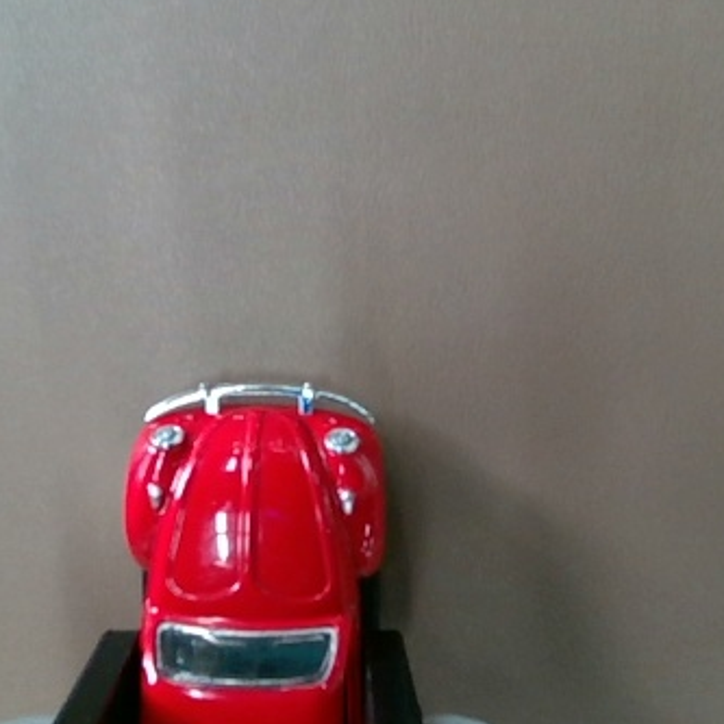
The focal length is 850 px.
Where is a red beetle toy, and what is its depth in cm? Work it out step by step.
Pixel: (255, 479)
Endpoints: (142, 627), (362, 627)
Size in pixels = 362 - 142 = 220 px
Actual size ~ 3.4 cm
Depth = focal length * actual size / size in pixels = 850 * 3.4 / 220 = 13.1 cm
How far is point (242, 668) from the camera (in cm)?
12.7
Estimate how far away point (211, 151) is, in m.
0.156
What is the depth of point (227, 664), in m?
0.127
